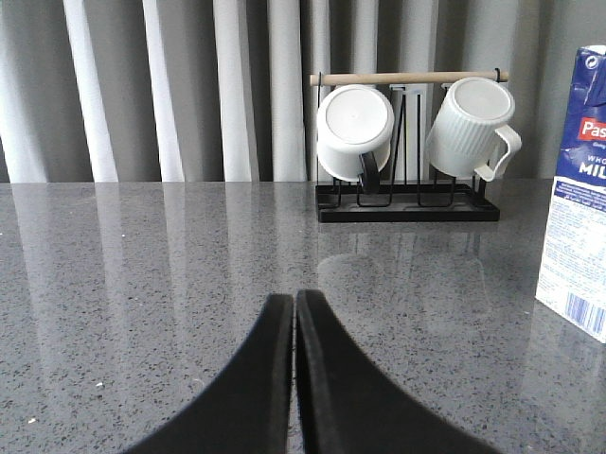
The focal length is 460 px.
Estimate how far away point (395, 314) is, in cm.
36.8
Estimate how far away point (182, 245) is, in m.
0.513
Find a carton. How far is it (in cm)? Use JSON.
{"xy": [571, 288], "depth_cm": 35.3}
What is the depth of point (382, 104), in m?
0.509
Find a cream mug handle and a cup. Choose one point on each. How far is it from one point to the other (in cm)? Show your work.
Cream mug handle: at (506, 132), depth: about 50.4 cm
Cup: at (478, 106), depth: about 51.6 cm
Gap across the image: about 4.0 cm
Depth gap = 51.6 - 50.4 = 1.2 cm
Straight-line distance = sqrt(gap across the image^2 + depth gap^2) = sqrt(4.0^2 + 1.2^2) = 4.2 cm
